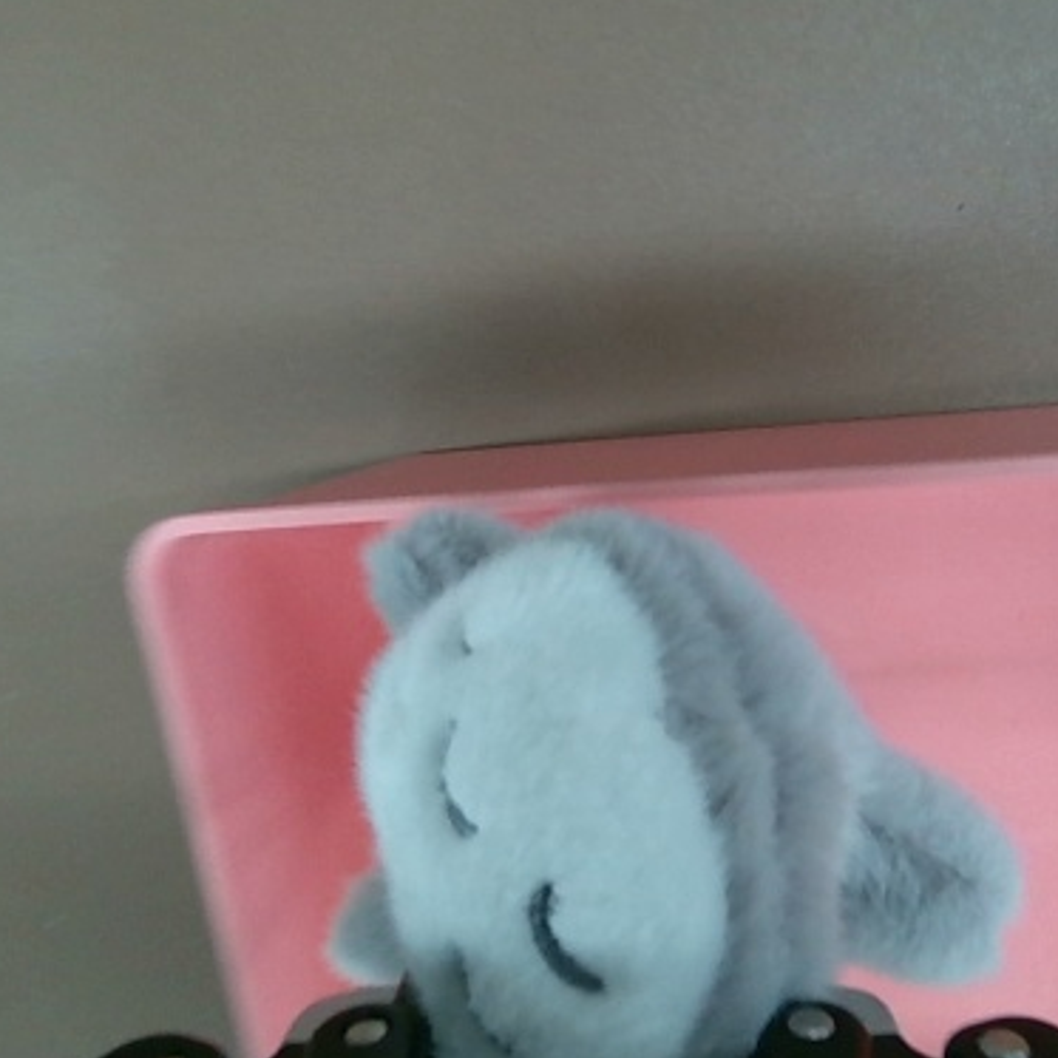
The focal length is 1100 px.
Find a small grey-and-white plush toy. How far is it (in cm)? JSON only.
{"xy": [645, 821], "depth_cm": 11.3}
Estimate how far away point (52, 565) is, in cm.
33.4
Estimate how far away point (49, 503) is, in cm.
32.8
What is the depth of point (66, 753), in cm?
35.2
